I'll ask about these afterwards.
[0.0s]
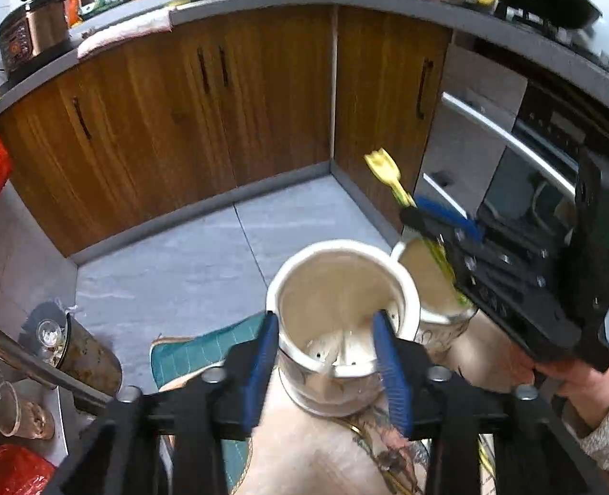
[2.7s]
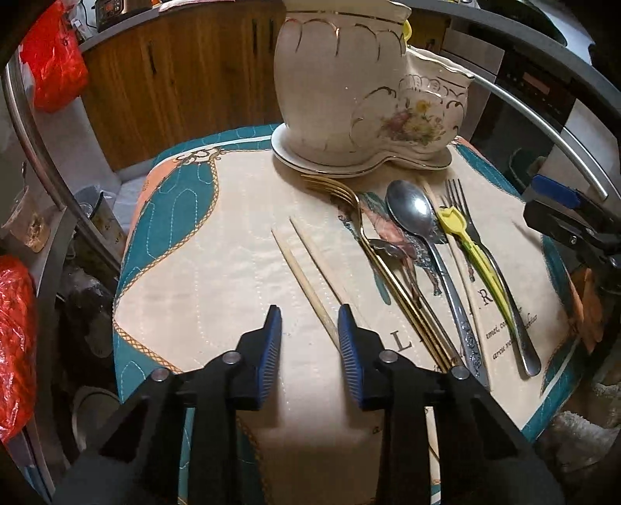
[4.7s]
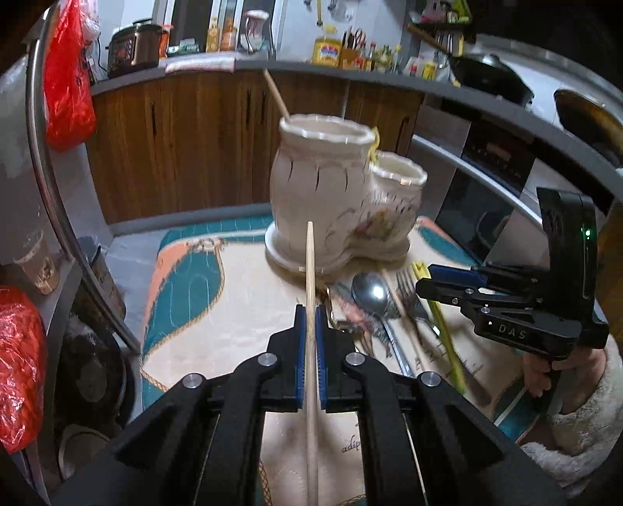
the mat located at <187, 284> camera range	22.3 cm
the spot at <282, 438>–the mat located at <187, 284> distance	17.0 cm
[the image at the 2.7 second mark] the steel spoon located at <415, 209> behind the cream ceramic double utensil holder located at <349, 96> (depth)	4.9 cm
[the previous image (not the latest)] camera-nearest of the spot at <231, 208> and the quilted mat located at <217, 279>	the quilted mat located at <217, 279>
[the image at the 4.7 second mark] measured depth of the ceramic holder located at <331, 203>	19.2 cm
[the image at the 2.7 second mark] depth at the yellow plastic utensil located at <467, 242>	15.8 cm
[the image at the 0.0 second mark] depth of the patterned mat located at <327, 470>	21.2 cm
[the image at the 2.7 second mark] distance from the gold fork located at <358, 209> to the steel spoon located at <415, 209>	4.8 cm
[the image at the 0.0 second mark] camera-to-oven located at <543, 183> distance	38.1 cm
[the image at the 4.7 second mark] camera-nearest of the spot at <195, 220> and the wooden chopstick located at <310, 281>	the wooden chopstick located at <310, 281>
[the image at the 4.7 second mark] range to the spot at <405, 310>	23.8 cm
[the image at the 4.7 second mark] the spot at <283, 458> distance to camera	12.2 cm
